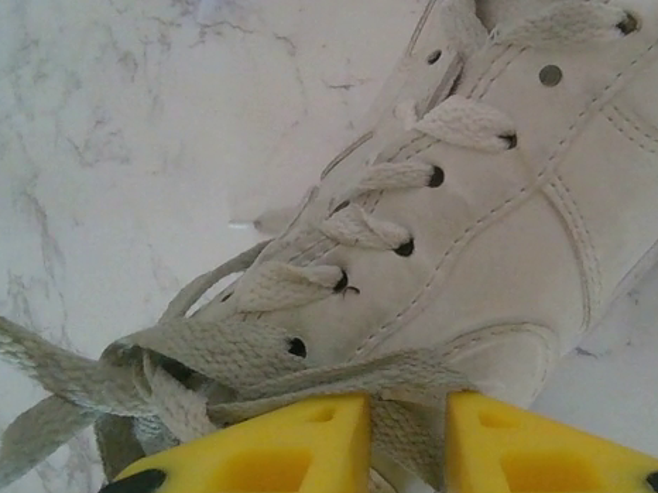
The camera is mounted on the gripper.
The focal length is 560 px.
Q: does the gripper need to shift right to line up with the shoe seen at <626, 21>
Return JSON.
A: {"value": true}
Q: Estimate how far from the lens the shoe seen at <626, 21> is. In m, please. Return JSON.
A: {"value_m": 0.091}
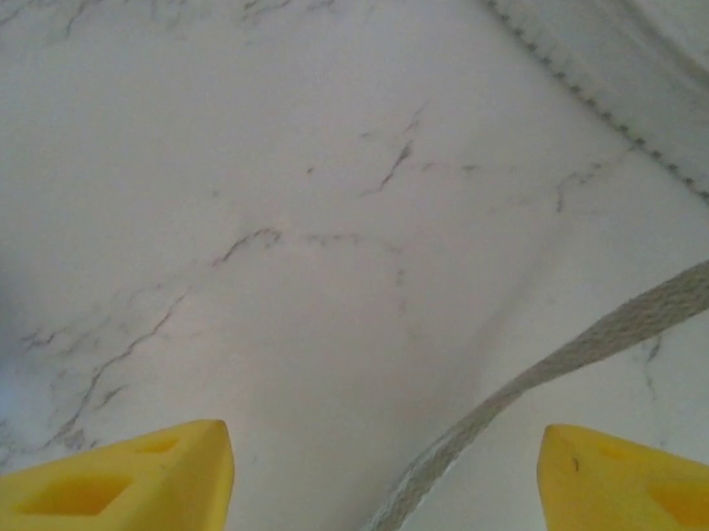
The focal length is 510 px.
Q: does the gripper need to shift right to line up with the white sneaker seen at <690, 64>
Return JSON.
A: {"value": true}
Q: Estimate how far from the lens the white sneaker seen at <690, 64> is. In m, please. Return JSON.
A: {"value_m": 0.092}
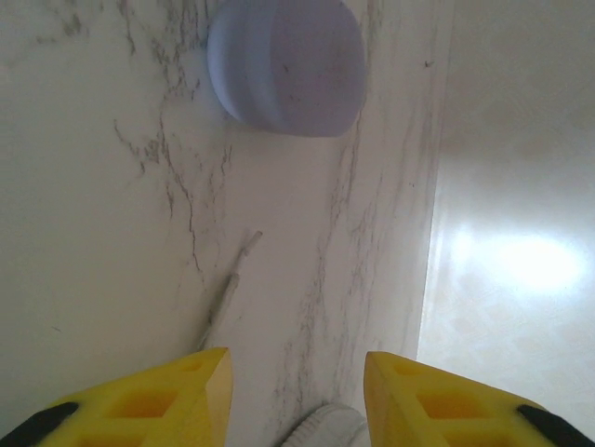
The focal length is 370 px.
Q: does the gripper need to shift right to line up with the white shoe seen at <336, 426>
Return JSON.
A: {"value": true}
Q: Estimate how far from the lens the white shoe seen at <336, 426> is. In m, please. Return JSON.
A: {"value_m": 0.202}
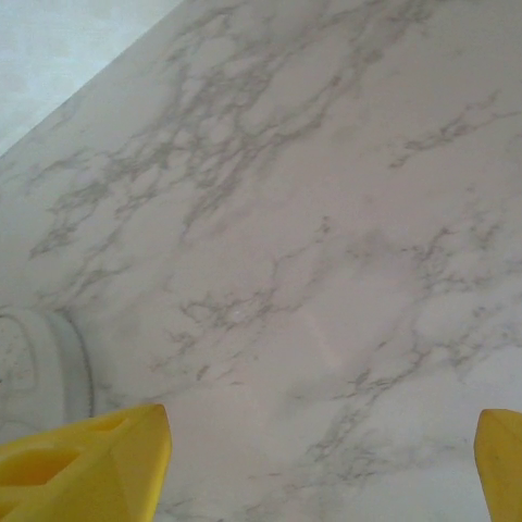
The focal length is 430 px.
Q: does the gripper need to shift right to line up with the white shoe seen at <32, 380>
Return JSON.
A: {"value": false}
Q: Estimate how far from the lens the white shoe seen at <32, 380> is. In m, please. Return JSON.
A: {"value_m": 0.326}
